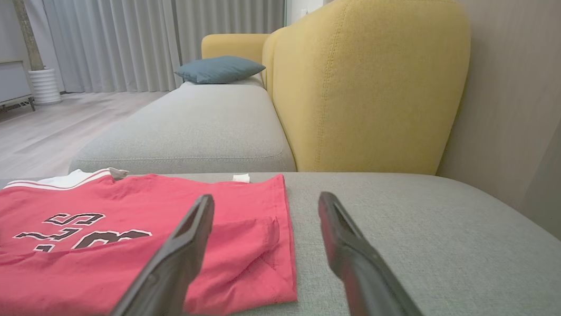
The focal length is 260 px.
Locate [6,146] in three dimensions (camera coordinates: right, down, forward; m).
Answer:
(-1.791, -0.082, 1.537)

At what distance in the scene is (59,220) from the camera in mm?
275

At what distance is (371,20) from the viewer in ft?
1.593

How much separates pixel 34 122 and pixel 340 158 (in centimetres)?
274.1

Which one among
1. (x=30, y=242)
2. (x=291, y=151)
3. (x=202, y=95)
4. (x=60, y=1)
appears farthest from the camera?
(x=60, y=1)

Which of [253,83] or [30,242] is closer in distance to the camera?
[30,242]

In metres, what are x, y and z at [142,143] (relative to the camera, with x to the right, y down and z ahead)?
(-0.339, -0.037, 0.622)

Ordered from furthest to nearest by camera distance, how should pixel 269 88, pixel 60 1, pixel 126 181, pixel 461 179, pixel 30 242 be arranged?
pixel 60 1
pixel 269 88
pixel 461 179
pixel 126 181
pixel 30 242

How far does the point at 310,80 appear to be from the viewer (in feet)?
1.857

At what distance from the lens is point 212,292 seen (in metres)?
0.186

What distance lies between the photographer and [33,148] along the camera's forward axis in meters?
1.514

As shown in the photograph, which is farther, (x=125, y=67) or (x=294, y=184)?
(x=125, y=67)

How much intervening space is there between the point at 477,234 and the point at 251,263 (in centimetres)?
26.7

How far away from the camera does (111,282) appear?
0.603 ft

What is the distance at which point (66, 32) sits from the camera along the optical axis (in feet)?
10.384

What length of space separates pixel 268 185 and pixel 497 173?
0.433 metres

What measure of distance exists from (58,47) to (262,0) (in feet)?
8.771

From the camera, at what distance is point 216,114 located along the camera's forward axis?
834 mm

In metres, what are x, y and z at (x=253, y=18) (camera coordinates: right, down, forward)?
(-0.343, -1.751, 3.409)

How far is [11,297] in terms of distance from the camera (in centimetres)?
16.4

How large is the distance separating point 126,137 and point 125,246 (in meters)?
0.510

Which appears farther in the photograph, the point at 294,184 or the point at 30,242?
the point at 294,184

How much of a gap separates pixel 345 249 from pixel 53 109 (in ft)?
11.251
